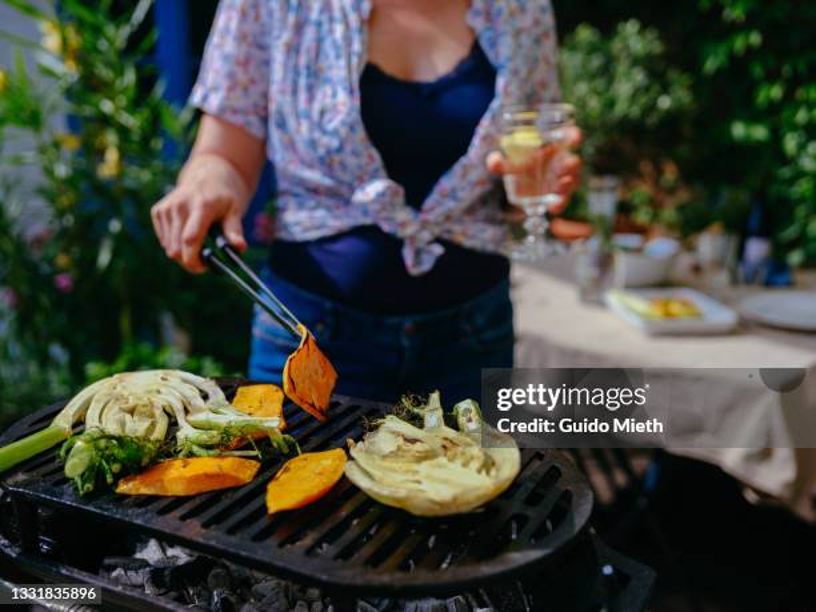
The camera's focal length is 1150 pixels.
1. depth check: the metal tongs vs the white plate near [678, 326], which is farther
The white plate
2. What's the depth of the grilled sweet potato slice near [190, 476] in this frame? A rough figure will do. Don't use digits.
Eight hundred eighty millimetres
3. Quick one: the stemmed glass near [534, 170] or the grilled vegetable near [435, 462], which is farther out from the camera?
The stemmed glass
